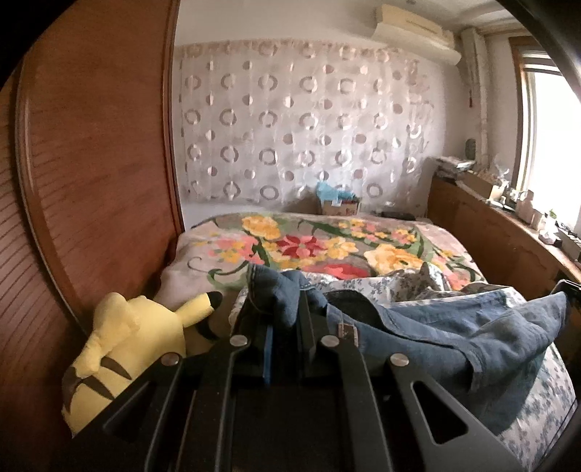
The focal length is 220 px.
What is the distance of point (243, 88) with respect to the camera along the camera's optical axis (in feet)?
4.784

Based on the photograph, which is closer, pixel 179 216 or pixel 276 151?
pixel 179 216

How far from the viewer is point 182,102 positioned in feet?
4.836

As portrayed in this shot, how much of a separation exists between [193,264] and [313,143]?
56.74 inches

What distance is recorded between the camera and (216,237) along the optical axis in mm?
946

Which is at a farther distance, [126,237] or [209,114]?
[209,114]

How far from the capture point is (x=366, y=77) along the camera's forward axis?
1394 millimetres

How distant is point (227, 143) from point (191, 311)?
1.575 m

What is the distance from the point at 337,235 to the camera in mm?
1116

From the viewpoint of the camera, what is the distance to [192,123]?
62.27 inches

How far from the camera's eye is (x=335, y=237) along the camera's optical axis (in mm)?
1091

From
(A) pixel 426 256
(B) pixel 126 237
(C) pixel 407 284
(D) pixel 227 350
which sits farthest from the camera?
(A) pixel 426 256

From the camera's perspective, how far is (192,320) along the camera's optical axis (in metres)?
0.494

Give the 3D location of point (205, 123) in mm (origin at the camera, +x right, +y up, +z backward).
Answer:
(-661, 1002, -1590)

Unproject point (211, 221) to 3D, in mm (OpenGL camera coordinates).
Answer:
(-365, 113, -1081)

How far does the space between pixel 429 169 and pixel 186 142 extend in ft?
7.433

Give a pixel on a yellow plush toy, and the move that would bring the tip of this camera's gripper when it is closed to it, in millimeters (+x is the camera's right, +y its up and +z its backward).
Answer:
(120, 348), offset (-301, -156, -164)

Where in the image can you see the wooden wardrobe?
(90, 174)

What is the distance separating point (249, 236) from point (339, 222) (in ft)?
1.742
